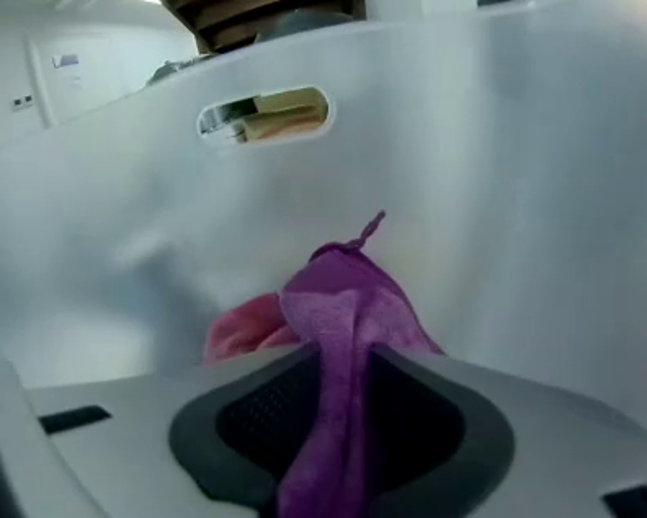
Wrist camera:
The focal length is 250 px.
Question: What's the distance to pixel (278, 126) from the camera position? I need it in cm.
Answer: Depth: 82.4 cm.

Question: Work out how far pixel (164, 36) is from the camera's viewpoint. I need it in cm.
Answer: Depth: 224.2 cm.

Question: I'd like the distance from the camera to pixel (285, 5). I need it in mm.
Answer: I'd say 1336 mm.

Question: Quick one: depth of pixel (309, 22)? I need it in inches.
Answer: I'd say 28.9 in.

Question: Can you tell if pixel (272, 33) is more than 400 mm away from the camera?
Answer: yes

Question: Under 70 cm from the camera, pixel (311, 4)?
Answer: no

